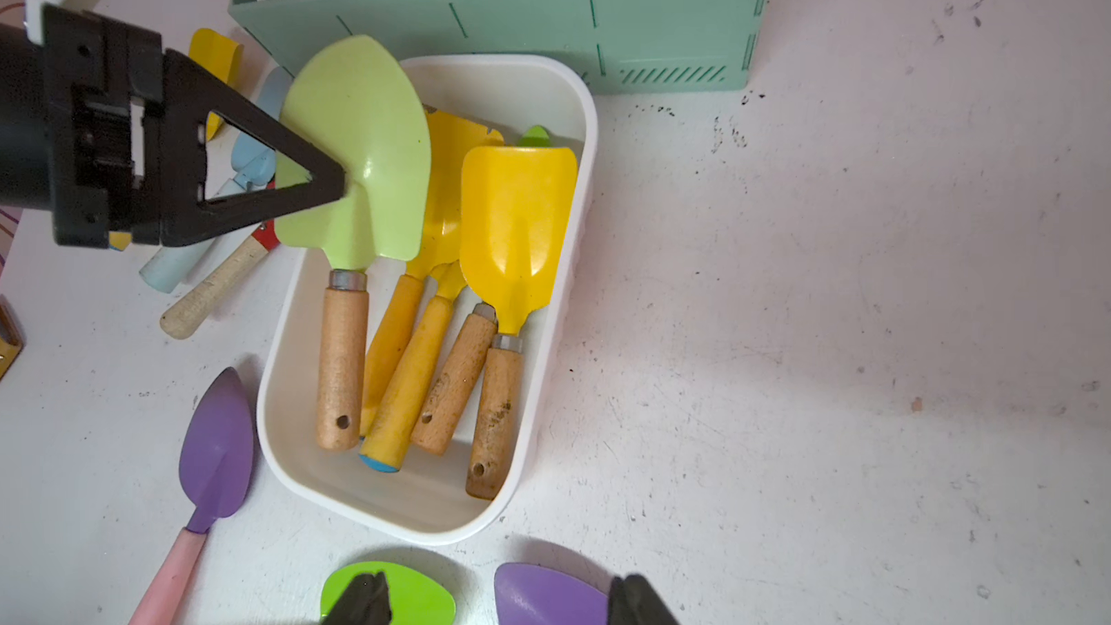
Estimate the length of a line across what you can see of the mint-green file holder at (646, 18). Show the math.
Actual span ~ 32.6 cm
Opposite edges: (229, 9), (763, 9)
Span in pixels = 763 - 229 = 534 px
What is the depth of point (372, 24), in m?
0.30
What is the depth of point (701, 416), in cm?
25.6
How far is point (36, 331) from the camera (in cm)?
44.9
